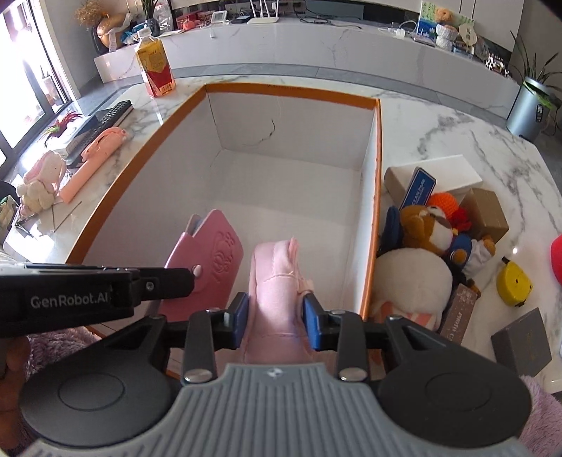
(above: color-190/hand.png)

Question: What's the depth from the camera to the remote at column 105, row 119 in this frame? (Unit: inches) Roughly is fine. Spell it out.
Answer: Eighteen inches

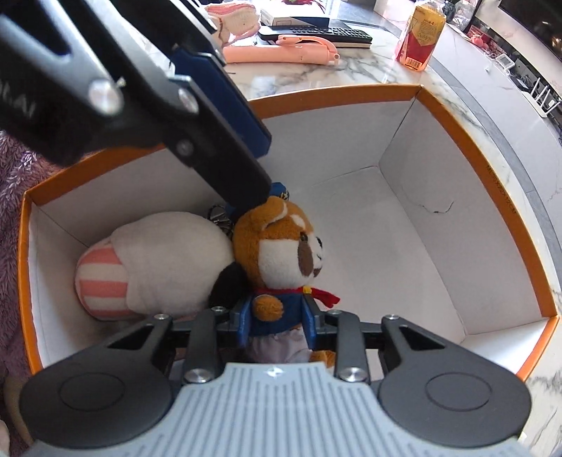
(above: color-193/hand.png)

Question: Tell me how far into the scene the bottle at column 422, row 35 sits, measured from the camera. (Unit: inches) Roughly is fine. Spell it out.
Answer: Thirteen inches

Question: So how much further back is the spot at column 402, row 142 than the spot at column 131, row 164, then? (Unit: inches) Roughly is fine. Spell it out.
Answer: Three inches

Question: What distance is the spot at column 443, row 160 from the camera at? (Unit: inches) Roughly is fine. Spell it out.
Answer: Seven inches

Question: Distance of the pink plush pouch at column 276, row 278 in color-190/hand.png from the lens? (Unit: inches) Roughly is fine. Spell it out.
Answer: Six inches

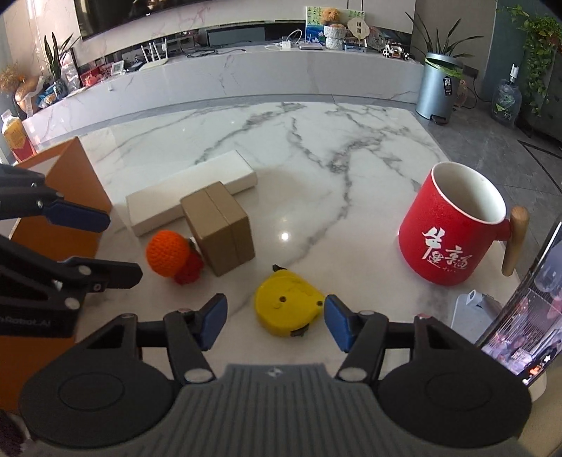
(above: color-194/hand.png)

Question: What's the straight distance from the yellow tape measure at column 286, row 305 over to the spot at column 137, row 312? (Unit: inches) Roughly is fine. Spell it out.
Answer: Six inches

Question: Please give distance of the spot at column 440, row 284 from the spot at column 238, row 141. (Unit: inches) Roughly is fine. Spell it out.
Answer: Fourteen inches

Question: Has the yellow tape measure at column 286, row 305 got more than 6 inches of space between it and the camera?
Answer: Yep

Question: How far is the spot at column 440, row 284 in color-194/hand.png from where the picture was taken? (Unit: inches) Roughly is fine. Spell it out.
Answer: Eight inches

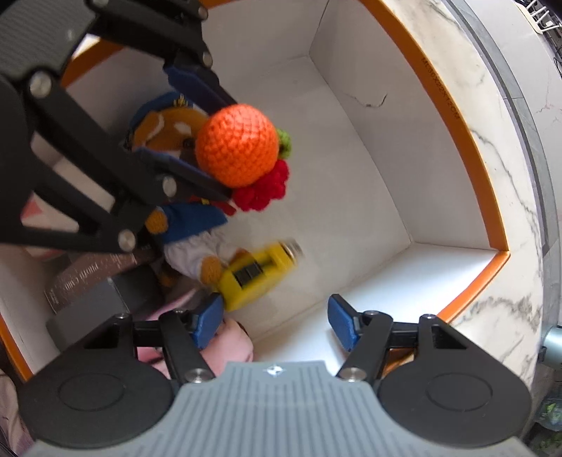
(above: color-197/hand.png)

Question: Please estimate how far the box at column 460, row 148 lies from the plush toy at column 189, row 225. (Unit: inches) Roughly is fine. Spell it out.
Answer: Seven inches

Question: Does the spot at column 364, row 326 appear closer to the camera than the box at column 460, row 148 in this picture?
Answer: Yep

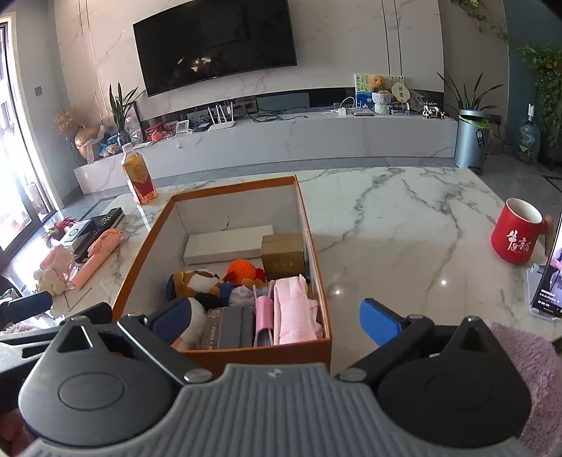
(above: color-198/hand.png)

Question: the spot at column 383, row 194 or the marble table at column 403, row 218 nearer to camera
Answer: The marble table at column 403, row 218

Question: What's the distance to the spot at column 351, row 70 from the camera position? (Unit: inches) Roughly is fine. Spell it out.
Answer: Sixty-four inches

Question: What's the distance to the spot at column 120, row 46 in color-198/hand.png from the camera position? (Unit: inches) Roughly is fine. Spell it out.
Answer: Sixty inches

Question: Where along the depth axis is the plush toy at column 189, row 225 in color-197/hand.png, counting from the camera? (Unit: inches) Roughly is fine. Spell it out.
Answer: Seven inches

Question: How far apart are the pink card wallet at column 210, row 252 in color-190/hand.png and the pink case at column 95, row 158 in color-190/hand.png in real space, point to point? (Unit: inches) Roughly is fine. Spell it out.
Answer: Fifteen inches

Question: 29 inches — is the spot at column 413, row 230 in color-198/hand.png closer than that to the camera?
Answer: Yep

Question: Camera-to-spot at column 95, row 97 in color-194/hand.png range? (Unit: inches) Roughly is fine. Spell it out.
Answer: Fifty-six inches

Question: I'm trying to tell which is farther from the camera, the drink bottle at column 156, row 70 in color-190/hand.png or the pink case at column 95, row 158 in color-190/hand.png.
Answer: The drink bottle

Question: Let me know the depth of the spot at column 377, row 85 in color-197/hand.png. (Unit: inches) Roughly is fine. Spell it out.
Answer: Seven inches

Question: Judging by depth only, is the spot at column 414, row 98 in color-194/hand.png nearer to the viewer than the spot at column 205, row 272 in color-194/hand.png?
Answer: Nope

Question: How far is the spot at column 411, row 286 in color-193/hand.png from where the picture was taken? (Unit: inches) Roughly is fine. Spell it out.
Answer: Nine inches

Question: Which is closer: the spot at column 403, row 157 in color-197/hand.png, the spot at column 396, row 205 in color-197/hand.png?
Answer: The spot at column 403, row 157 in color-197/hand.png

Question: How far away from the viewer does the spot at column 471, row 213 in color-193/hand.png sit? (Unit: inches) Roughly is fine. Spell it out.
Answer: Seven inches

